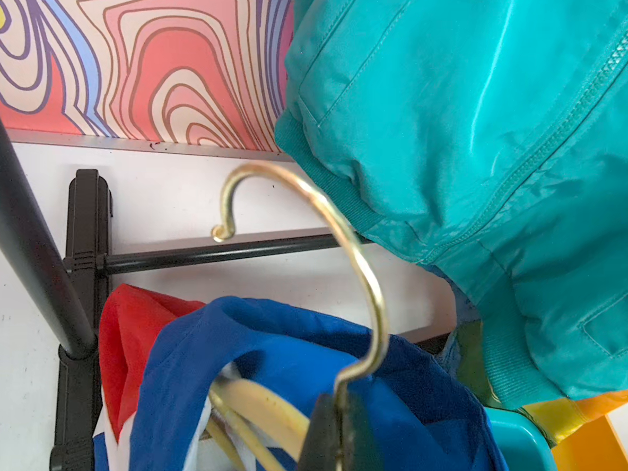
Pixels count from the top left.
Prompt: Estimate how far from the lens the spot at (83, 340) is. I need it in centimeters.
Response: 30.0 centimeters

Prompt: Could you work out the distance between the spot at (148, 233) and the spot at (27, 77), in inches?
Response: 8.8 inches

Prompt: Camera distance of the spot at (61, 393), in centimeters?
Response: 31.3 centimeters

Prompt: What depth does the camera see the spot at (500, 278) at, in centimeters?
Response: 27.5 centimeters

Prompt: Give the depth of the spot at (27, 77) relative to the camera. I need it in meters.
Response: 0.431 meters

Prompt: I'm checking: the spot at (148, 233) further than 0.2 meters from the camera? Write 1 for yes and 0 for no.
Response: 1

